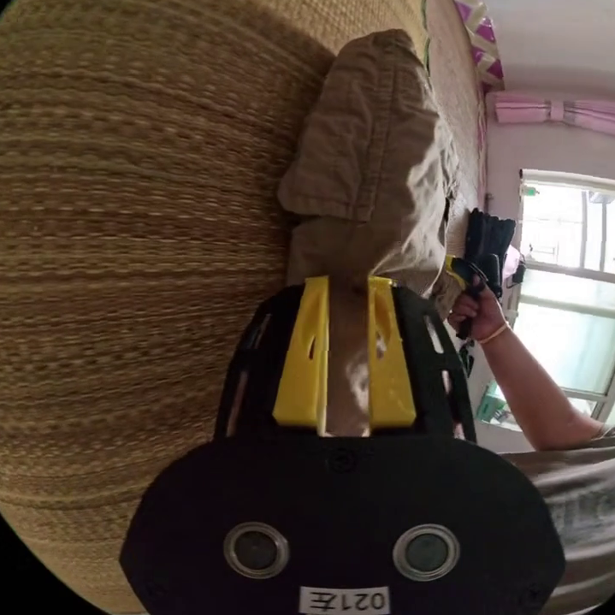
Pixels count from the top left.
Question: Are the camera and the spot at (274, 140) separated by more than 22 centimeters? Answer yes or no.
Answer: no

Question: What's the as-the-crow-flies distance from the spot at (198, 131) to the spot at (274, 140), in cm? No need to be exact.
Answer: about 4 centimeters

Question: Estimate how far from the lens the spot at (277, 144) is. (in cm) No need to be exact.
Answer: about 12 centimeters

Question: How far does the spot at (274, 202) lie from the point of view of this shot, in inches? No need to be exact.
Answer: about 5 inches

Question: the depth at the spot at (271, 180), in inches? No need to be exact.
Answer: about 5 inches

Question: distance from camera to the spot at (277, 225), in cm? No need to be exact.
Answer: about 13 centimeters

